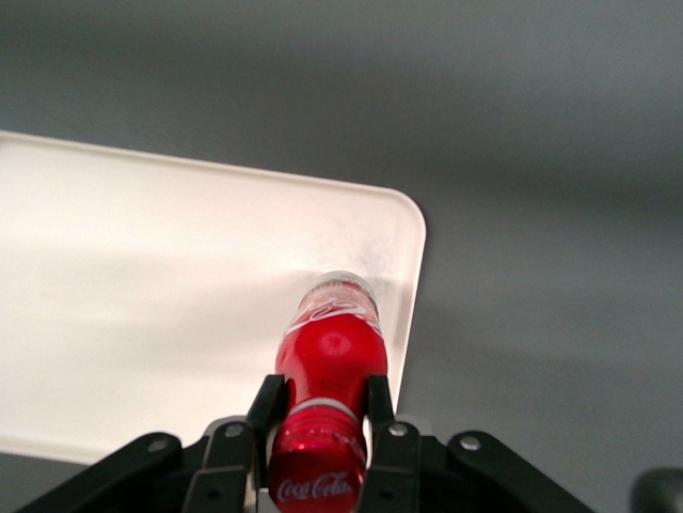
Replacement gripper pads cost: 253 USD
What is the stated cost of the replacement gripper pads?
The stated cost of the replacement gripper pads is 253 USD.
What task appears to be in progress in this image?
A gripper appears to be picking up or placing a bottle at a tray.
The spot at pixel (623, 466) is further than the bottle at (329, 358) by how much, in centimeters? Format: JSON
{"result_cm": 20.2}
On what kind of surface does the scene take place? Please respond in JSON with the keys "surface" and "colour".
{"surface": "plain, smooth surface", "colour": "grey"}
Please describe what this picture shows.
The picture shows a red Coca-Cola bottle between the black jaws of a gripper, with a pale, rounded-corner tray resting on a plain grey surface.
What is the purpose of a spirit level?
A spirit level is used to check whether a surface is truly horizontal or vertical.
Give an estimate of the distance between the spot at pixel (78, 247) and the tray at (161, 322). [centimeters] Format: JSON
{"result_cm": 9.1}
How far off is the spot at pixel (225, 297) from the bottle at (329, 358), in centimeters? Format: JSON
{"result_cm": 20.5}
